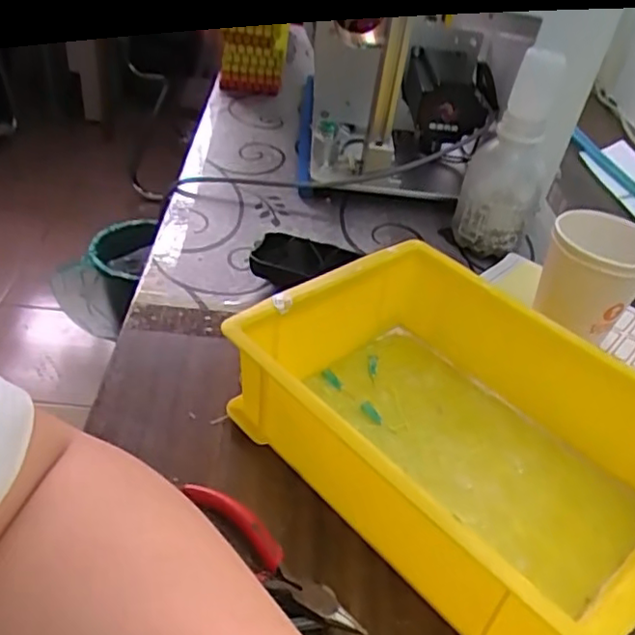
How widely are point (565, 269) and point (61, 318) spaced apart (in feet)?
4.118

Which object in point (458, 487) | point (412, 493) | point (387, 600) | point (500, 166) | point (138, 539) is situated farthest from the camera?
point (500, 166)

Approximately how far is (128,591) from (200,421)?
18.4 centimetres

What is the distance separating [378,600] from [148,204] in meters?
1.699

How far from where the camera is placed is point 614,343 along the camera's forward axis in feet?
1.613

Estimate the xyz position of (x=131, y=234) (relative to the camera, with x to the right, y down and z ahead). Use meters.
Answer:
(-0.372, -0.167, 1.262)

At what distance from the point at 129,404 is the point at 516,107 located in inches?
15.53

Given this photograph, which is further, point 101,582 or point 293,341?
point 293,341

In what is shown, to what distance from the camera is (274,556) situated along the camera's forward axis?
316 mm

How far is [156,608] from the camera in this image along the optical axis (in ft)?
0.691

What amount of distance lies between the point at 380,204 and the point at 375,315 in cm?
21.8

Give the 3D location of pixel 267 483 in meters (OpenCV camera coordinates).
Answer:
(-0.029, 0.096, 0.365)

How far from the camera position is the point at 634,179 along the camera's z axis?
0.755m

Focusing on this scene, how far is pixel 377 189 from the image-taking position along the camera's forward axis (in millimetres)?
629

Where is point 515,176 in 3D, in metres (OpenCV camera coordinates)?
(0.167, -0.119, 0.531)

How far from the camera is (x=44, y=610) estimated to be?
215 mm

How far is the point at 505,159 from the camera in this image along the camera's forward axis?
21.28 inches

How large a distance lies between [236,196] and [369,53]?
21.3 centimetres

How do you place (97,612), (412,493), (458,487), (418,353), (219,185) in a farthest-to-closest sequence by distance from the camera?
(219,185) > (418,353) > (458,487) > (412,493) > (97,612)

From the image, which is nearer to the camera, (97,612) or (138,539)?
(97,612)

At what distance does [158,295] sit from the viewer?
0.481 metres

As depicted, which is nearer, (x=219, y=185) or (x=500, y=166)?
(x=500, y=166)

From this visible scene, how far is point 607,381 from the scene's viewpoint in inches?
15.06
